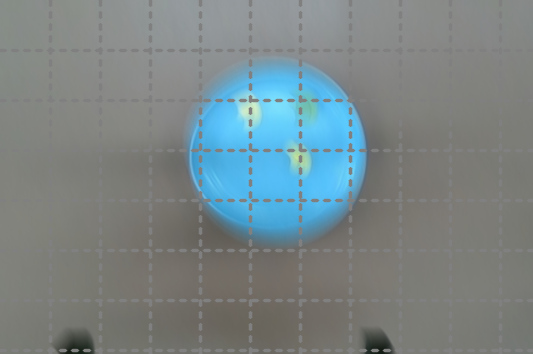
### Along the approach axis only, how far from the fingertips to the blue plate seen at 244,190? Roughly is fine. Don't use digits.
thirty-eight centimetres

